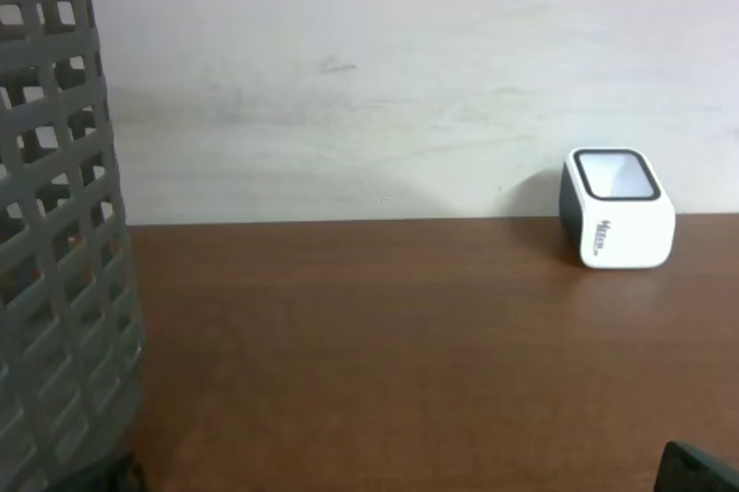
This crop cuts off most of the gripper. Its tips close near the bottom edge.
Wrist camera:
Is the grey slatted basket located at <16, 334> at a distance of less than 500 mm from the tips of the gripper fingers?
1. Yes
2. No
1

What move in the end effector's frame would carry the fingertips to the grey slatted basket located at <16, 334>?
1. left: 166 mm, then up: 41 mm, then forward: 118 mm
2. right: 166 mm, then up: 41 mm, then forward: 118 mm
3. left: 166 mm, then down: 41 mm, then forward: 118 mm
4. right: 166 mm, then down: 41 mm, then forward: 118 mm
3

